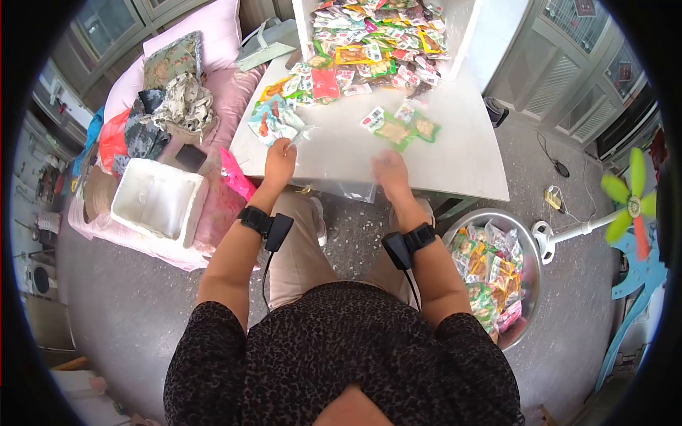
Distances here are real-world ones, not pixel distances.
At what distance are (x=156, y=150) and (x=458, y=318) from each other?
102.2 centimetres

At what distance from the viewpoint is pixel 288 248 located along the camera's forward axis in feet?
1.604

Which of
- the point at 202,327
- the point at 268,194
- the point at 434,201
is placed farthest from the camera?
the point at 434,201

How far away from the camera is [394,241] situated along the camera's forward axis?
0.364 metres

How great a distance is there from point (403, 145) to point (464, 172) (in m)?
0.181

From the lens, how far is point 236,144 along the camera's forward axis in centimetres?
54.0

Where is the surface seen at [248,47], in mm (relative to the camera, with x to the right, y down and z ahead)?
(-440, -773, 720)

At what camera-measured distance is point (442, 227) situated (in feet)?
3.031

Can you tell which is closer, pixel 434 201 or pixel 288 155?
pixel 288 155

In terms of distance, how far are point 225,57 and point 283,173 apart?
0.782 metres

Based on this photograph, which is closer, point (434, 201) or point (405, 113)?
point (405, 113)

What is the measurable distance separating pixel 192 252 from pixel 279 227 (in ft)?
1.200

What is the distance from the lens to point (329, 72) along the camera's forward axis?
547mm

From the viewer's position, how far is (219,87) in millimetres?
682

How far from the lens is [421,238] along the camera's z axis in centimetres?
35.8

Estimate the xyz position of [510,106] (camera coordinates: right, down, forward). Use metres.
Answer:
(1.067, -0.681, 0.939)

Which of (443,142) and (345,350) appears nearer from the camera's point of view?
(345,350)

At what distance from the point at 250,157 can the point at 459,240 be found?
81.0 cm

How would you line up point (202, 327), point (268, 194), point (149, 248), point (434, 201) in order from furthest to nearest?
point (434, 201), point (149, 248), point (268, 194), point (202, 327)

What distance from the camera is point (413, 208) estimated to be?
0.371 metres

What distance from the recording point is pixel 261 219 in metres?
0.359

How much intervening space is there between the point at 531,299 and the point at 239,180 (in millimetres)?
1320

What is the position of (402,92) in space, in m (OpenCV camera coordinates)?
(0.181, -0.367, 0.568)
